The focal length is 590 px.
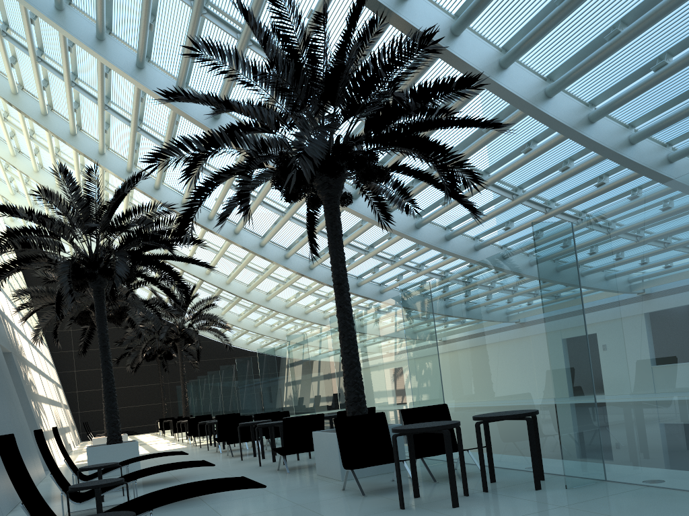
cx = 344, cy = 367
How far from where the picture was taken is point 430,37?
22.8 ft

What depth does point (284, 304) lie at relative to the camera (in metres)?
26.9

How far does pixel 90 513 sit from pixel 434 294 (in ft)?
18.1

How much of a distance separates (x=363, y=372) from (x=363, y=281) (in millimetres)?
10498

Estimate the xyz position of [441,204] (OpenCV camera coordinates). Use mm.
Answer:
(2388, -4022, 14506)

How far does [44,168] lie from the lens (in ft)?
77.5

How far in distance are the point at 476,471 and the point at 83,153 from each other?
663 inches

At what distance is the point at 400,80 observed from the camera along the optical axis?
25.4 ft

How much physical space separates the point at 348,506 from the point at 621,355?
10.0ft

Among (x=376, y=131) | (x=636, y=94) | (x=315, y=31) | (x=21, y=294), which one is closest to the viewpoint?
(x=315, y=31)

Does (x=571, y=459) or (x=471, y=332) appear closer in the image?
(x=571, y=459)

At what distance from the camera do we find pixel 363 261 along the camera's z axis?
747 inches

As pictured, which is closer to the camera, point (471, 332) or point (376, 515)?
point (376, 515)

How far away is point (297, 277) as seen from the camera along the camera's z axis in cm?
2236

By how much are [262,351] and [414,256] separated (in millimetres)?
5432

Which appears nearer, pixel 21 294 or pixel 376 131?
pixel 376 131

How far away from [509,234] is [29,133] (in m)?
17.1

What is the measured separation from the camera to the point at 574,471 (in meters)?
5.73

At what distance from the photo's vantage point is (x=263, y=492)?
25.0ft

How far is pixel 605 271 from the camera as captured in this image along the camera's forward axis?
18.5ft

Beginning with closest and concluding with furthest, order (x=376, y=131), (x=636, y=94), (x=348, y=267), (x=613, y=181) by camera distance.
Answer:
(x=376, y=131) → (x=636, y=94) → (x=613, y=181) → (x=348, y=267)

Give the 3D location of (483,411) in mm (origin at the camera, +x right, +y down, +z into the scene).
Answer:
(1816, 583, 7668)

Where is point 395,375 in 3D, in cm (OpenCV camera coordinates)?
(86, 15, 985)
